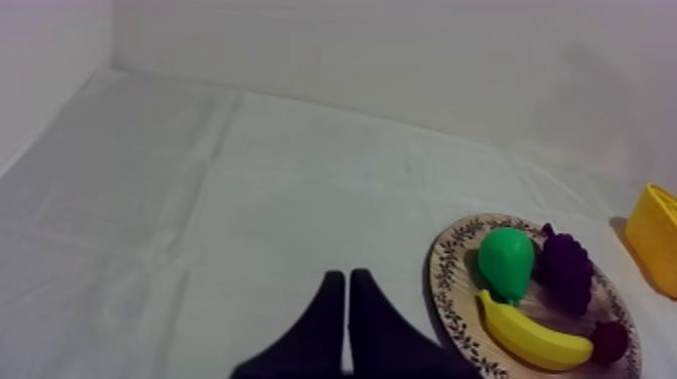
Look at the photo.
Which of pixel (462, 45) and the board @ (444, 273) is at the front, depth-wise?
board @ (444, 273)
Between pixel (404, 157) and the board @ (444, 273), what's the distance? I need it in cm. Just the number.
24.3
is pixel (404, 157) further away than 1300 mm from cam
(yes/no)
No
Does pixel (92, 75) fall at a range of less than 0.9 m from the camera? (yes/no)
Yes
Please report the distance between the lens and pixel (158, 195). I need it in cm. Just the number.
39.5
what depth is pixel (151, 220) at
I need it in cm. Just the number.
36.3
